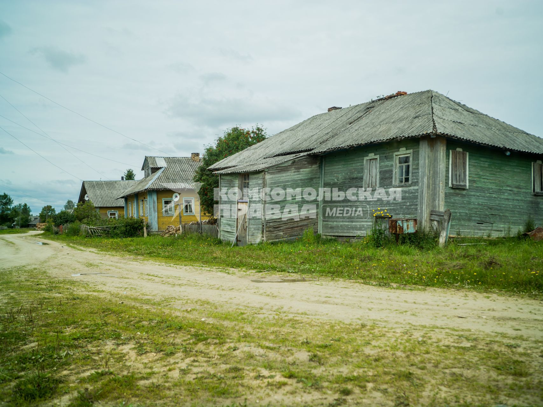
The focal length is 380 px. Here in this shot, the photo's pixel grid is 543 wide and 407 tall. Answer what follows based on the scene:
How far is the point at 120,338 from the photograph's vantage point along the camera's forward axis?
4.90 meters

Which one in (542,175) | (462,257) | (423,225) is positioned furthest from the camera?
(542,175)

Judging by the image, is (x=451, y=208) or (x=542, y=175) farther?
(x=542, y=175)

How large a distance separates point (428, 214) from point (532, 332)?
9.20 m

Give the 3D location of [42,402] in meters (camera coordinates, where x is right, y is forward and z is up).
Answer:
(-2.02, 3.41, -1.76)

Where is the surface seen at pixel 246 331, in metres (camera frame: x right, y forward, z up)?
(-0.33, 5.01, -1.68)

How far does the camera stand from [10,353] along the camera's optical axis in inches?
175

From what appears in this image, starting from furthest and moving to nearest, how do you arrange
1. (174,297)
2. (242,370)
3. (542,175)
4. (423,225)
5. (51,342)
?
1. (542,175)
2. (423,225)
3. (174,297)
4. (51,342)
5. (242,370)

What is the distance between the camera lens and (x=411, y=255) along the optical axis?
36.8 ft

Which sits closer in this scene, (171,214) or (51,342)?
(51,342)

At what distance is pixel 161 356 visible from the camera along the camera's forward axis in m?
4.26

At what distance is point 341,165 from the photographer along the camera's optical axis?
55.7 ft

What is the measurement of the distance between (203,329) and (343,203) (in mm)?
12530

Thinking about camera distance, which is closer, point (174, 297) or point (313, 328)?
point (313, 328)

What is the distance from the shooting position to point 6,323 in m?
5.56

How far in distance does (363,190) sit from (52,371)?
13.8 meters

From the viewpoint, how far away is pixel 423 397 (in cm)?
315

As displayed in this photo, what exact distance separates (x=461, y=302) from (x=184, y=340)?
4.68 metres

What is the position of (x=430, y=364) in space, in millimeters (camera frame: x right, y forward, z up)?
(1584, 3757, -1607)

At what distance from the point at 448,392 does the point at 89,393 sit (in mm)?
3155

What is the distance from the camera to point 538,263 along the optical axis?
8632 mm

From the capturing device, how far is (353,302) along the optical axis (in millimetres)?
6636

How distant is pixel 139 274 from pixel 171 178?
895 inches
